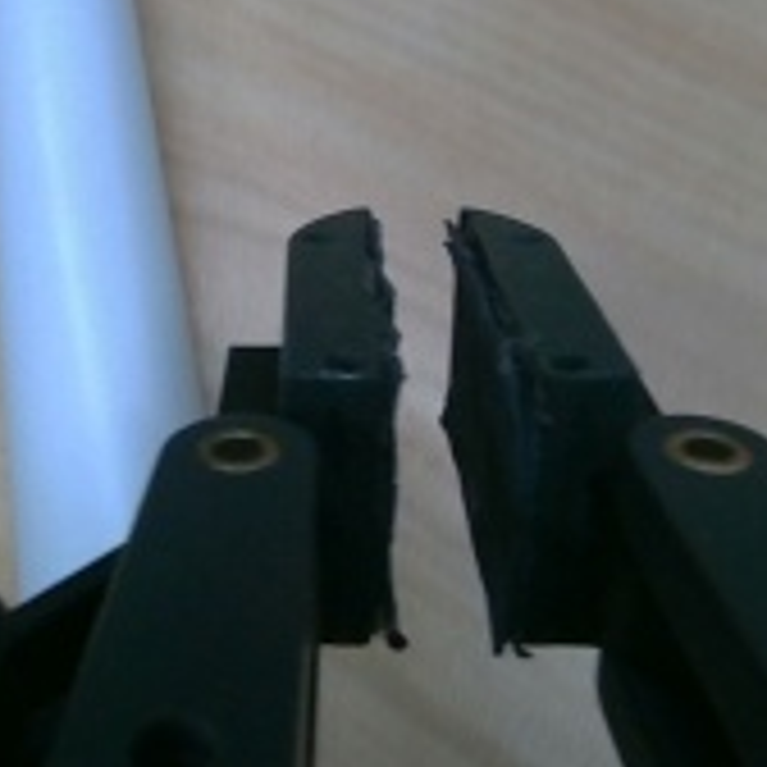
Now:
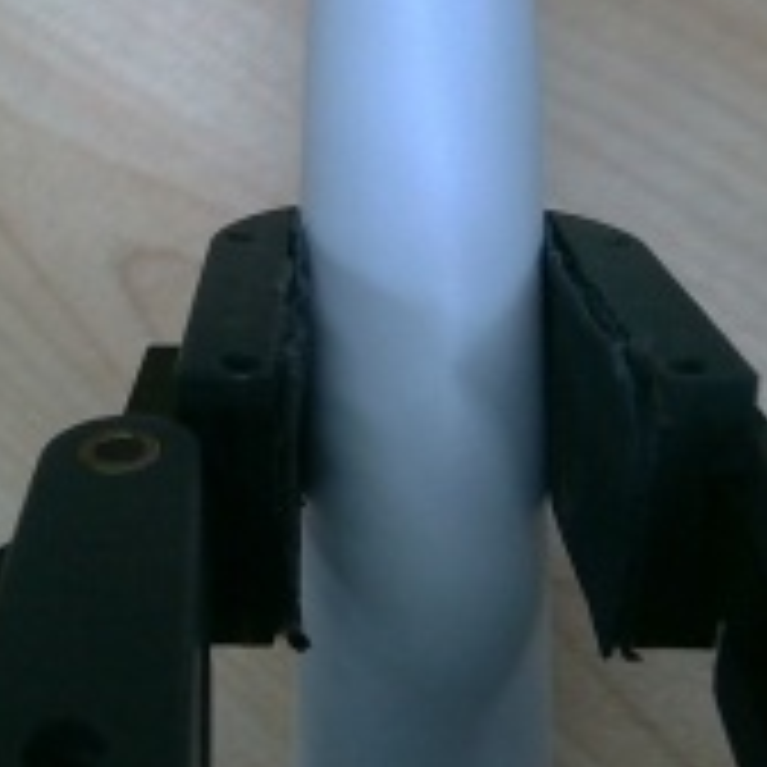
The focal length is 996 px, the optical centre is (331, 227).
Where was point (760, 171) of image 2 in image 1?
[473, 24]
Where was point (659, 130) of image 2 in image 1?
[393, 1]
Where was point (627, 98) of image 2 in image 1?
out of view
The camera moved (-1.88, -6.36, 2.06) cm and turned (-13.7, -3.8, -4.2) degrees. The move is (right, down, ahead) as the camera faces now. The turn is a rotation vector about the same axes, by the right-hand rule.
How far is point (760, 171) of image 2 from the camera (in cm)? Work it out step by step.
Same point in image 1: (473, 24)
Lens distortion: small
Corrected for the turn = (473, 24) rotated by (13.7, 3.8, 4.2) degrees = (581, -231)
Parallax in y = -231 - 171 = -402 px
Pixels from centre = -231 - 227 = -458 px
Depth = (focal length * move down - pixels from centre * move ahead) / parallax = (996 * (-6.36) - (-458) * 2.06) / (-402) = (-6334.56 - (-943.48)) / (-402) = -5391.08 / (-402) = 13.4 cm
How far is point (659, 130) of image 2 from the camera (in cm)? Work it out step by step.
Same point in image 1: (393, 1)
Lens distortion: small
Corrected for the turn = (393, 1) rotated by (13.7, 3.8, 4.2) degrees = (496, -263)
Parallax in y = -263 - 130 = -393 px
Pixels from centre = -263 - 227 = -490 px
Depth = (focal length * move down - pixels from centre * move ahead) / parallax = (996 * (-6.36) - (-490) * 2.06) / (-393) = (-6334.56 - (-1009.4)) / (-393) = -5325.16 / (-393) = 13.6 cm
